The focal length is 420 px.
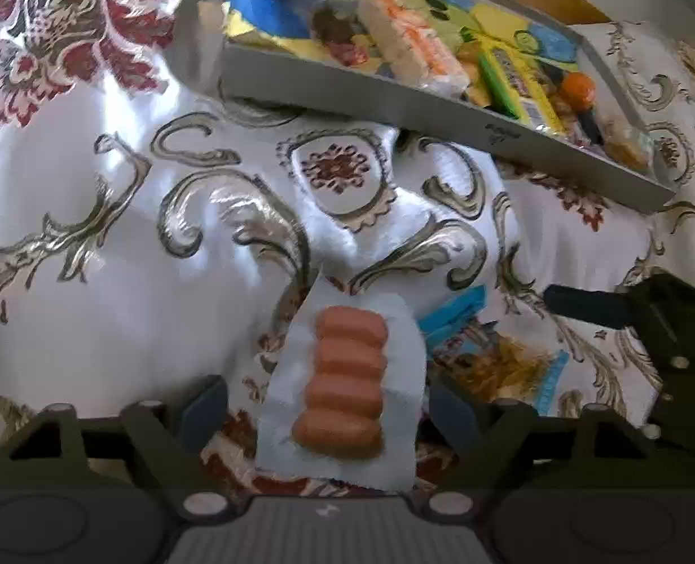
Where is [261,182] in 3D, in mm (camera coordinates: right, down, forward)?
(-36, -42, 170)

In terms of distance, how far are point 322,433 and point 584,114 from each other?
1.030 ft

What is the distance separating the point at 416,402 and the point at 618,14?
0.731 m

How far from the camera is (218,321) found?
165 mm

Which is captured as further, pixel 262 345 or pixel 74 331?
pixel 262 345

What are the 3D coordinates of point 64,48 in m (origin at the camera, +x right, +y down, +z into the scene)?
(-0.146, -0.123, 0.155)

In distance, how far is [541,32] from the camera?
1.225ft

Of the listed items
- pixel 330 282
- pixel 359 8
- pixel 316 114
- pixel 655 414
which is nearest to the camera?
pixel 655 414

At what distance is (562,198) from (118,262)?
26.4cm

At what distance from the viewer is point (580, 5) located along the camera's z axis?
1.369 ft

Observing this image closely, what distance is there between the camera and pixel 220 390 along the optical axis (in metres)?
0.131

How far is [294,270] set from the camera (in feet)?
0.588

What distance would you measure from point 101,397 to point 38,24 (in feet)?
0.662

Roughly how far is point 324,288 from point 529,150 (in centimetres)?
16.6

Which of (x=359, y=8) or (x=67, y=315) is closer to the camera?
(x=67, y=315)

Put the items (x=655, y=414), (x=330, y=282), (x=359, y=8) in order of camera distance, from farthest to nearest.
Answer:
(x=359, y=8) > (x=330, y=282) > (x=655, y=414)

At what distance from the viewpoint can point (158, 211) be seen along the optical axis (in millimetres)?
153

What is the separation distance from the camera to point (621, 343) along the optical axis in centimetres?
24.9

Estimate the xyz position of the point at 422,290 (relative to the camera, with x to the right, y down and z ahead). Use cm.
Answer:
(3.7, 0.4, 20.7)

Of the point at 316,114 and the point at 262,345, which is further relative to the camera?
the point at 316,114

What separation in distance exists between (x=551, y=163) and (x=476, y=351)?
0.145 meters

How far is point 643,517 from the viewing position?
0.046 metres

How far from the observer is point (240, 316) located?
0.559 ft
